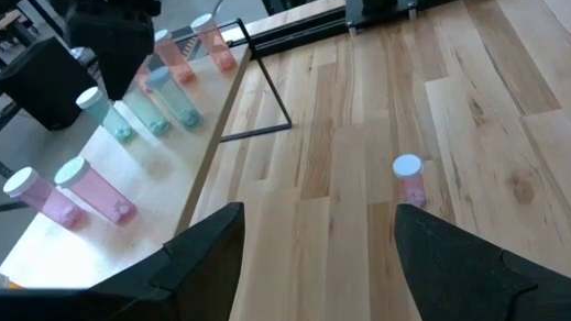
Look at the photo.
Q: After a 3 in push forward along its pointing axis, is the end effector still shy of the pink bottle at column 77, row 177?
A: yes
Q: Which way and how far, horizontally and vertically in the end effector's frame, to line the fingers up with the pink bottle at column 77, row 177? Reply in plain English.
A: Aligning the claw with the pink bottle at column 77, row 177 in the gripper's frame takes 7.1 in left and 2.1 in down.
